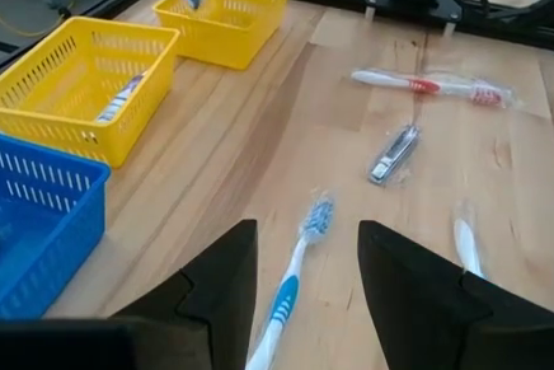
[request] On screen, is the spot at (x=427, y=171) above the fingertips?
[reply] yes
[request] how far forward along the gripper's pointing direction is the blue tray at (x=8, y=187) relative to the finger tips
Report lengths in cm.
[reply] 17.5 cm
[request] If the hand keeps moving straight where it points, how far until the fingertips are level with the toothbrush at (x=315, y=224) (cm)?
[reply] 16.5 cm
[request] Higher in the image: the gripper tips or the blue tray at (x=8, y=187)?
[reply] the blue tray at (x=8, y=187)
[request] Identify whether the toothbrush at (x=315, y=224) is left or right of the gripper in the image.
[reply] right
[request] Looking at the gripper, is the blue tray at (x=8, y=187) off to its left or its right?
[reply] left
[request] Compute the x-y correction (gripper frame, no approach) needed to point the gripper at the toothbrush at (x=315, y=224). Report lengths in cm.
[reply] right by 2.0 cm, down by 8.0 cm
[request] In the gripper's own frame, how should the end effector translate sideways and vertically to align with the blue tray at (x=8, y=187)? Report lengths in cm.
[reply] left by 20.1 cm, down by 5.6 cm
